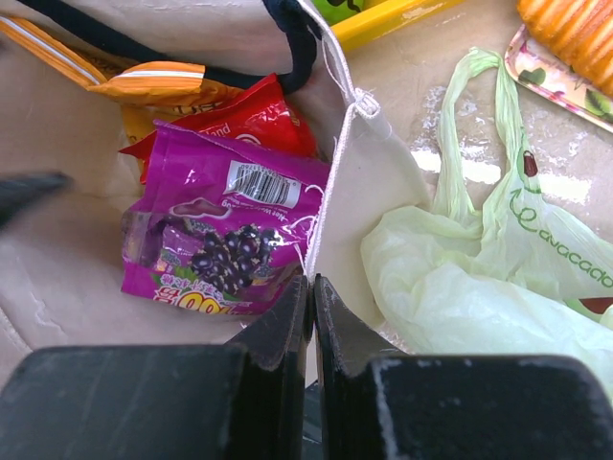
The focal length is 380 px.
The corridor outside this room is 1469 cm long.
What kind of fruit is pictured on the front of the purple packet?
It has a picture of a bunch of dark grapes.

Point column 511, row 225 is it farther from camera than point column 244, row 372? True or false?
True.

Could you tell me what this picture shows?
A dark gripper reaches over the edge of an open pale fabric bag holding purple, red and orange packets, with a pale green plastic bag lying beside it.

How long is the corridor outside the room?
1469 cm

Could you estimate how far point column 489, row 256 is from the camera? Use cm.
33.7 cm.

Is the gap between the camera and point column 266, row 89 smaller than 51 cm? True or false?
True.

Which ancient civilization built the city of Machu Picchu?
The Inca

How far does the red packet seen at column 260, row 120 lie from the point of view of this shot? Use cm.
26.1 cm.

